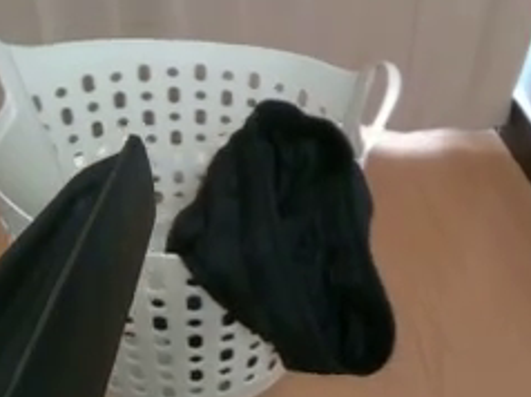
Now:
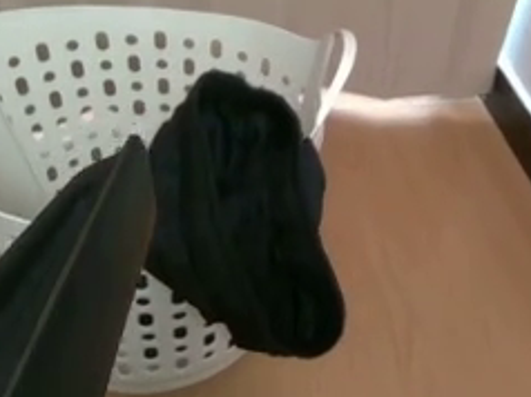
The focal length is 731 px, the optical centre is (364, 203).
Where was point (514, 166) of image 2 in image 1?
out of view
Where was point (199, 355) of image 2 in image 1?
[242, 378]
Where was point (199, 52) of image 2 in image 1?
[238, 84]
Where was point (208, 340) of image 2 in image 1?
[251, 362]
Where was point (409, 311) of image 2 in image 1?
[437, 335]
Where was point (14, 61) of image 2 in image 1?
[61, 92]
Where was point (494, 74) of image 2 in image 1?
[510, 107]
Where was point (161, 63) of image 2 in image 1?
[200, 94]
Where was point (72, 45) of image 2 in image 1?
[116, 77]
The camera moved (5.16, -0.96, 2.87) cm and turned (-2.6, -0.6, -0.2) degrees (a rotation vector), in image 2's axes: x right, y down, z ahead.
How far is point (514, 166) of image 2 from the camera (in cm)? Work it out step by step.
Match in image 1: out of view, so can't triangulate
Depth ≈ 129.3 cm
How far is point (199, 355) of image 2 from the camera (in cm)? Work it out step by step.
Match in image 1: (242, 378)
Lens distortion: small
Without the rotation = (242, 378) rotated by (2.6, 0.6, 0.2) degrees = (250, 343)
Disparity in x = 250 − 199 = 51 px
Pixels from centre = 250 − 364 = -114 px
Depth = (focal length × move right − pixels from centre × move ahead) ÷ disparity = (731 × 5.16 − (-114) × 2.87) ÷ 51 = (3771.96 − (-327.18)) ÷ 51 = 4099.14 ÷ 51 = 80.4 cm
